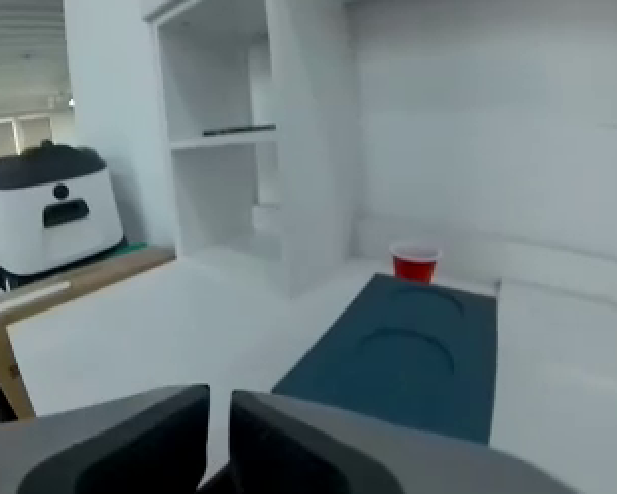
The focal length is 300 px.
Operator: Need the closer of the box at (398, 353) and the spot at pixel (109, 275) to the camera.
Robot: The box at (398, 353).
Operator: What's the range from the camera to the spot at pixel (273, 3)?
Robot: 0.323 m.
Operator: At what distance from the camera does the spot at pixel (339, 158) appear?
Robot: 0.512 m.
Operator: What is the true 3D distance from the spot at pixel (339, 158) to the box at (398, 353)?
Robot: 0.347 m.
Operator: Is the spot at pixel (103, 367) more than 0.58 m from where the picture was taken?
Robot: No.
